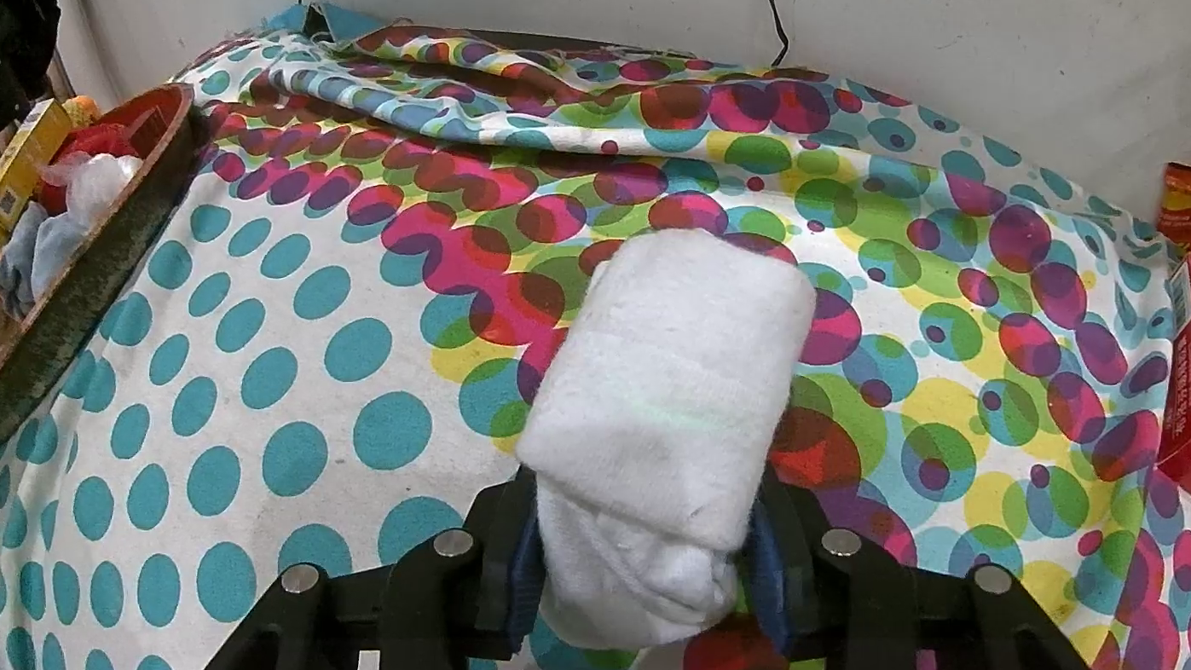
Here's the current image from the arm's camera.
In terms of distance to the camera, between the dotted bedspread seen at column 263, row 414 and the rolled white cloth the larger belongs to the dotted bedspread.
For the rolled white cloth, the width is 4.0 cm.
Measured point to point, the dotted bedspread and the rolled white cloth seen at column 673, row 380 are 13.8 cm apart.
